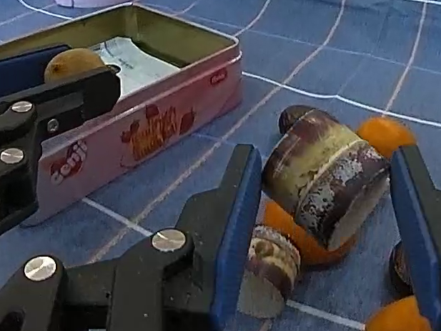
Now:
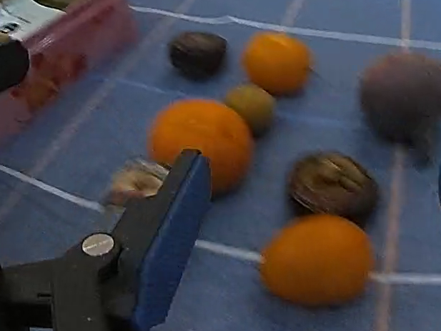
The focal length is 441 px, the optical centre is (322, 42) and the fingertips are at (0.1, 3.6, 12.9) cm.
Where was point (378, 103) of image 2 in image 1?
out of view
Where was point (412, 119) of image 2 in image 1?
out of view
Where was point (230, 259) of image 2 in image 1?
[330, 324]
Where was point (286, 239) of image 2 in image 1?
[386, 311]
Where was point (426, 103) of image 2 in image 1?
out of view
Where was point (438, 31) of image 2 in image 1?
out of view
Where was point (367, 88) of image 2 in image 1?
out of view
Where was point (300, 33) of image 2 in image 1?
[403, 119]
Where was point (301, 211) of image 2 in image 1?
[402, 287]
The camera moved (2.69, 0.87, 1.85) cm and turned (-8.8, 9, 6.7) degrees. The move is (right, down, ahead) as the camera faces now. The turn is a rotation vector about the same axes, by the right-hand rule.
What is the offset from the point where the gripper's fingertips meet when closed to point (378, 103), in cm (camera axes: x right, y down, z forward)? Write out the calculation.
Match in image 1: out of view, so can't triangulate
Depth by eye ≈ 21.2 cm
Right of the camera = (x − centre x) × depth / focal length = (378 − 322) × 21.2 / 441 = 2.7 cm
Down from the camera = (y − centre y) × depth / focal length = (103 − 42) × 21.2 / 441 = 2.9 cm
From the fingertips = (right, down, depth) − fingertips = (2.7, 2.9, 21.2) − (0.1, 3.6, 12.9) = (2.6, -0.7, 8.3) cm
Is that point where the fingertips would close? no
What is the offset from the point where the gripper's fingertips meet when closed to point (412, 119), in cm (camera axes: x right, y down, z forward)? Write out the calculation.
Match in image 1: out of view, so can't triangulate
Depth by eye ≈ 20.9 cm
Right of the camera ≈ 4.4 cm
Down from the camera ≈ 3.8 cm
From the fingertips = (right, down, depth) − fingertips = (4.4, 3.8, 20.9) − (0.1, 3.6, 12.9) = (4.3, 0.2, 8.0) cm
Is that point where the fingertips would close? no
